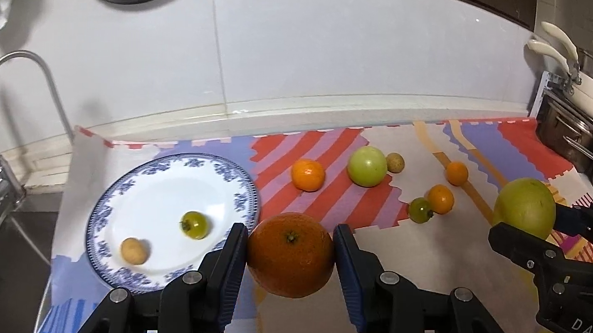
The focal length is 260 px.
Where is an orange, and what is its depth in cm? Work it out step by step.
Position in the image: (308, 174)
Edge pixels: (291, 172), (325, 178)
Apparent size = sqrt((325 - 291)^2 + (178 - 172)^2) = 35 px
Real size: about 3.9 cm
Distance = focal length * real size / apparent size = 260 * 3.9 / 35 = 29.0 cm
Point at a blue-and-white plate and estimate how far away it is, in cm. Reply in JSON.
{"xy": [146, 204], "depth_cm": 28.2}
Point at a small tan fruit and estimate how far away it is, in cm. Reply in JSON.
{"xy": [393, 159], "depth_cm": 31.8}
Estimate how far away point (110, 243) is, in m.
0.226
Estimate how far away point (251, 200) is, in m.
0.276
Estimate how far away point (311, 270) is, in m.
0.097
